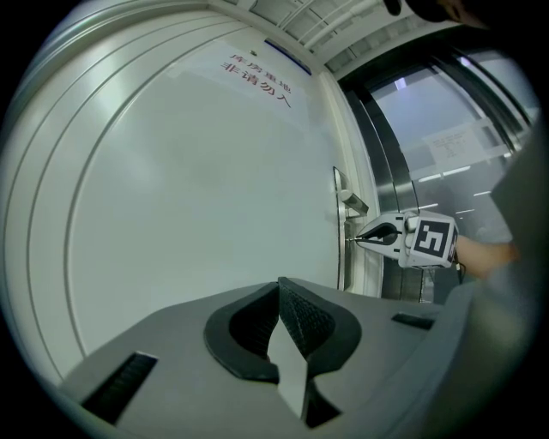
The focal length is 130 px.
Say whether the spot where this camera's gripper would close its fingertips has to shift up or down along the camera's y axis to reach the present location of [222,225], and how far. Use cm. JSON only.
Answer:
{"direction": "up", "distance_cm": 4.4}

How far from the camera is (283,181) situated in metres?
0.207

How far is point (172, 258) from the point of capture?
10.4 centimetres

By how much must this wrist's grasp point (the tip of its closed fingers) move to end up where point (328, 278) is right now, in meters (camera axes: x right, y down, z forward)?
(0.101, 0.074, 0.136)

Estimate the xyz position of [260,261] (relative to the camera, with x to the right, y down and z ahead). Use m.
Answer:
(-0.021, 0.057, 0.162)

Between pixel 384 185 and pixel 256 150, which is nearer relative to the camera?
pixel 256 150

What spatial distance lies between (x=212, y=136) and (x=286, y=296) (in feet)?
0.651

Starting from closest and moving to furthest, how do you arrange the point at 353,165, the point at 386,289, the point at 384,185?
1. the point at 353,165
2. the point at 386,289
3. the point at 384,185

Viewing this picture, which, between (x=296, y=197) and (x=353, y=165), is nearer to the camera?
(x=296, y=197)

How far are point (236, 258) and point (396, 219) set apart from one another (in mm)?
305

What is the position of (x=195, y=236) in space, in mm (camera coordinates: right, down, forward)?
(-85, 19, 121)

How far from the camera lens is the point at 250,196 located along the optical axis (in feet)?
0.546

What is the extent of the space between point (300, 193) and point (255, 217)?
103 millimetres

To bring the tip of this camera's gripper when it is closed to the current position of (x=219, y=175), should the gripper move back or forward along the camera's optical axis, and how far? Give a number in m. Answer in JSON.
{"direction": "forward", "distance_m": 0.034}

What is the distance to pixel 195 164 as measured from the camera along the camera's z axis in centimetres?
12.8

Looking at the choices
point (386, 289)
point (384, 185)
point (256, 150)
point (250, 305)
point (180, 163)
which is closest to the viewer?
point (250, 305)

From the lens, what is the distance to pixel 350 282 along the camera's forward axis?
290 mm

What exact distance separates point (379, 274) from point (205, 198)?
48.3 cm

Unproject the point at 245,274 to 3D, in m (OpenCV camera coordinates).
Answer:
(-0.038, 0.069, 0.147)

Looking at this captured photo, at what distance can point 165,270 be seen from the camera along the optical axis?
9.8cm

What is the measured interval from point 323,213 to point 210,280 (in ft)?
0.768

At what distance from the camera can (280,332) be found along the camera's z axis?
0.526ft

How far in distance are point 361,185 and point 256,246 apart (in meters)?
0.381

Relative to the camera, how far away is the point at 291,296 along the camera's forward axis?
86 mm

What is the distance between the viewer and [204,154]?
0.136 metres

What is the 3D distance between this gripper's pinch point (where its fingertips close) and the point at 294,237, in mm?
98

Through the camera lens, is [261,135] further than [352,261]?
No
